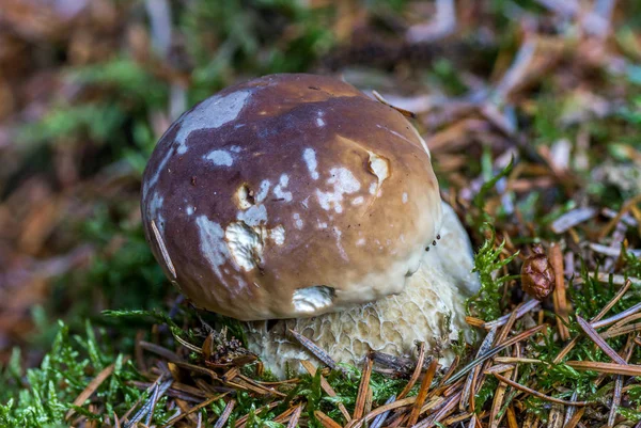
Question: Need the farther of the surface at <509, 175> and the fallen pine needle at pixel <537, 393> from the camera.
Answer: The surface at <509, 175> is deeper.

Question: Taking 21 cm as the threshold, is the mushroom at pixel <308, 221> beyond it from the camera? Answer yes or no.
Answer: No.

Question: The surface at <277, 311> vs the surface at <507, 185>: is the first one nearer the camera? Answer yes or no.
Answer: Yes.

